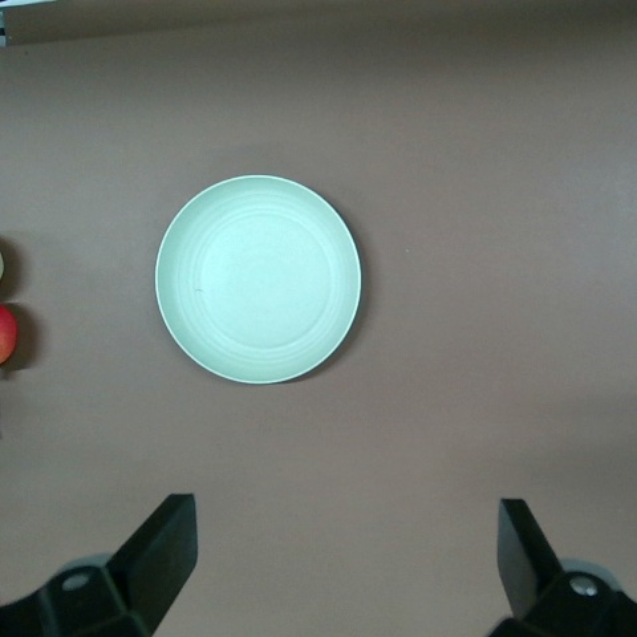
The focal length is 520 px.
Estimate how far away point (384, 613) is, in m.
0.592
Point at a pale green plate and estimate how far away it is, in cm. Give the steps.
Location: (259, 271)
Endpoints: (258, 175), (258, 382)
Apparent span = 382 - 175 = 207 px
Real span ~ 22.7 cm
Distance from the camera = focal length * real span / apparent span = 520 * 22.7 / 207 = 57.0 cm
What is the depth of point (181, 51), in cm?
57.6
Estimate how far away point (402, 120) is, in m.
0.567
